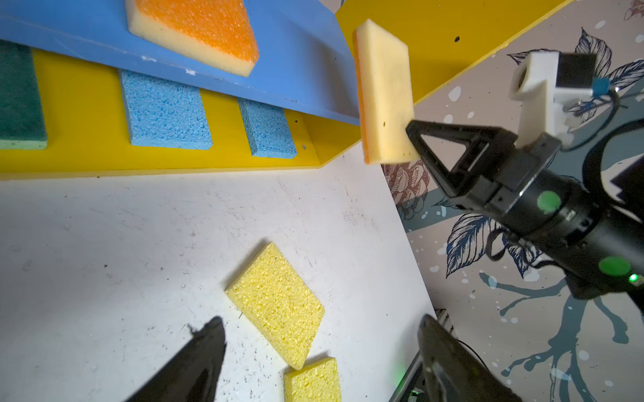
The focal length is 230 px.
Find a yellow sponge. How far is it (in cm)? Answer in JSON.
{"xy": [271, 295], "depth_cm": 26.6}
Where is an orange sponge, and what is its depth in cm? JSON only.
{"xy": [204, 29], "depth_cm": 13.2}
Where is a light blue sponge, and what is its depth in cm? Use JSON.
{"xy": [164, 106], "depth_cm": 24.1}
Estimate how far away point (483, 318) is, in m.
0.580
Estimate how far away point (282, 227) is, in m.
0.332
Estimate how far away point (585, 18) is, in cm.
44.3
